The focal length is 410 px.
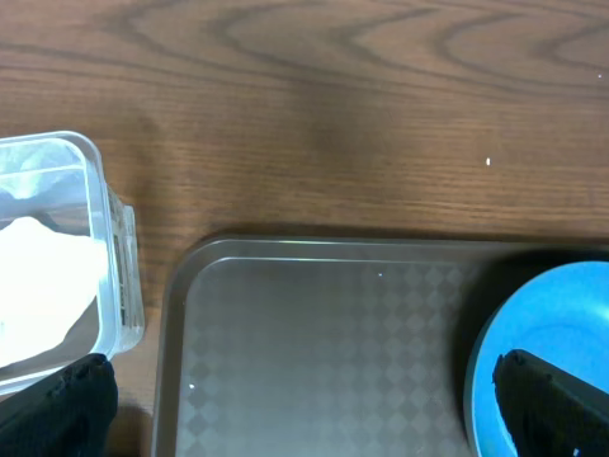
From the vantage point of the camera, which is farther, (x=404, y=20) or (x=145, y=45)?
(x=404, y=20)

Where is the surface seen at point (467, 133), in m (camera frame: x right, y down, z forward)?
(0.144, -0.084, 0.364)

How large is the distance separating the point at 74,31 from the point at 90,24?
0.015 meters

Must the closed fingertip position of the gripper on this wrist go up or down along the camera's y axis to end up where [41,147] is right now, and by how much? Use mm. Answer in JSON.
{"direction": "up", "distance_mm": 79}

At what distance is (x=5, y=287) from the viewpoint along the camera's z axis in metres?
0.281

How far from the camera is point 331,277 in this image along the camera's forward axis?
0.318 metres

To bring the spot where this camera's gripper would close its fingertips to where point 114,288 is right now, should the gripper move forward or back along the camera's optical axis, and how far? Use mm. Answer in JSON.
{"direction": "forward", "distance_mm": 131}

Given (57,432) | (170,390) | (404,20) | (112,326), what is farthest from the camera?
(404,20)

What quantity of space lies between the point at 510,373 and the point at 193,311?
0.250 meters

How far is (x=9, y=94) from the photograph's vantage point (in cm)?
33.4

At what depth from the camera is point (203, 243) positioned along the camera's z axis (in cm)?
30.9

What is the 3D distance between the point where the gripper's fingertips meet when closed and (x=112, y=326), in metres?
0.166

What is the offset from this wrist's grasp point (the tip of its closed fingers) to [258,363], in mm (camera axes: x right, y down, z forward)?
(-32, 64, 202)

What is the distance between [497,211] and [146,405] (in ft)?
1.025

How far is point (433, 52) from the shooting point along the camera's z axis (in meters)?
0.383

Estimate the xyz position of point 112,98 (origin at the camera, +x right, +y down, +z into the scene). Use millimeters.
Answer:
(-161, -109, 342)

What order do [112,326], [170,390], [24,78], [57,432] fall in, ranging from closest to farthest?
[57,432]
[112,326]
[170,390]
[24,78]

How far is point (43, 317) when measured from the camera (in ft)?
0.918

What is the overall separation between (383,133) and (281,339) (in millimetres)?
192

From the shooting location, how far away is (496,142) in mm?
365

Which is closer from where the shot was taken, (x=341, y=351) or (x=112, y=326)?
(x=112, y=326)

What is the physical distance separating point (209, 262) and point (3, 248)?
0.472ft

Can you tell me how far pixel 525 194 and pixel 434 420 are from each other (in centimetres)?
20.2

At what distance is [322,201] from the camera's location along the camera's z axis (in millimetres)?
336

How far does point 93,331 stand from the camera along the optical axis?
0.943ft

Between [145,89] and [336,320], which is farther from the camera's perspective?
[145,89]

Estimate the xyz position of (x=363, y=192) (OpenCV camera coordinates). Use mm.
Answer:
(49, -30, 341)
